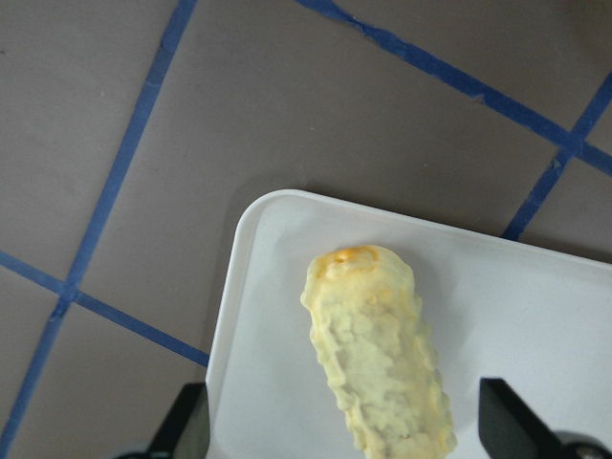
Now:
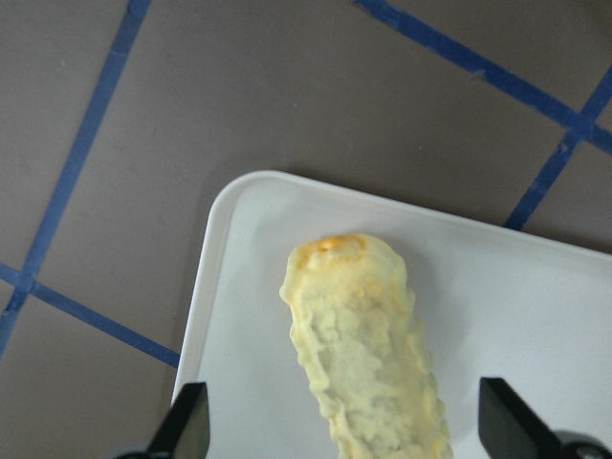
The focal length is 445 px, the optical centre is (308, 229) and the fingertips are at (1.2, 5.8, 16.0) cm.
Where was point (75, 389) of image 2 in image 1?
[113, 387]
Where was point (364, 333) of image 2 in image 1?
[377, 335]
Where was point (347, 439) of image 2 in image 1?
[362, 429]
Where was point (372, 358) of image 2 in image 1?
[384, 357]
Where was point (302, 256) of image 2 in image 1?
[321, 267]
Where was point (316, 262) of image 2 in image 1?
[334, 272]
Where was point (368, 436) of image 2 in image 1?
[381, 426]
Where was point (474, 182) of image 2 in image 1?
[475, 196]
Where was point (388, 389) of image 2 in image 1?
[398, 385]
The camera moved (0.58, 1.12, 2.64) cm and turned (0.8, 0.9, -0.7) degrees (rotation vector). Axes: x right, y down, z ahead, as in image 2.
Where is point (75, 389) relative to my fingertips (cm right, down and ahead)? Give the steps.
Same point in image 1: (113, 387)
Lens distortion: small
Without the rotation = (113, 387) rotated by (-0.8, -0.9, 0.7) degrees = (102, 393)
Parallax in x = 102 - 75 = 27 px
Pixels from centre = 102 - 308 = -206 px
Depth = (focal length * move right - pixels from centre * move ahead) / parallax = (445 * 0.58 - (-206) * 2.64) / 27 = (258.1 - (-543.84)) / 27 = 801.94 / 27 = 29.7 cm
Right of the camera = (x - centre x) * depth / focal length = (75 - 308) * 29.7 / 445 = -15.6 cm
Down from the camera = (y - centre y) * depth / focal length = (389 - 229) * 29.7 / 445 = 10.7 cm
Offset = (right, down, depth) - fingertips = (-15.6, 10.7, 29.7) - (1.2, 5.8, 16.0) = (-16.8, 4.9, 13.7) cm
Would closing now pinch that exact spot? no
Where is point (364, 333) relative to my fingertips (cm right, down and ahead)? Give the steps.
Same point in image 1: (377, 335)
Lens distortion: small
Without the rotation = (377, 335) rotated by (-0.8, -0.9, 0.7) degrees = (369, 342)
Parallax in y = 342 - 333 = 9 px, too small to triangulate
Depth ~ 22.2 cm
Right of the camera = (x - centre x) * depth / focal length = (364 - 308) * 22.2 / 445 = 2.8 cm
Down from the camera = (y - centre y) * depth / focal length = (333 - 229) * 22.2 / 445 = 5.2 cm
Offset = (right, down, depth) - fingertips = (2.8, 5.2, 22.2) - (1.2, 5.8, 16.0) = (1.6, -0.6, 6.2) cm
Would closing now pinch that exact spot? no
